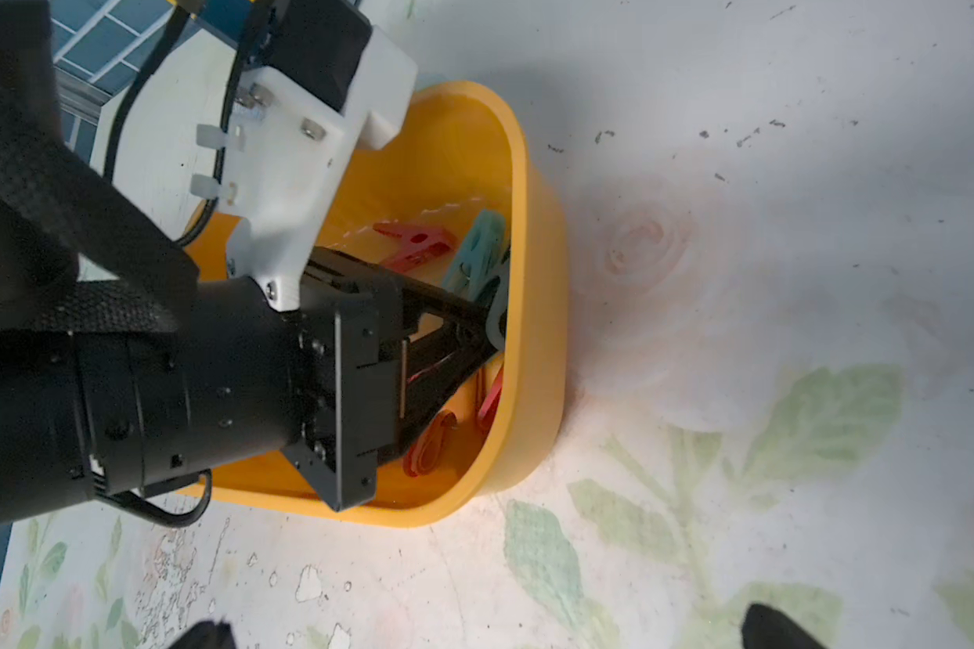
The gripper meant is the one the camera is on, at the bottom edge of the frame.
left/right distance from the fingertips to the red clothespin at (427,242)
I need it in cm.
left: 2.6 centimetres
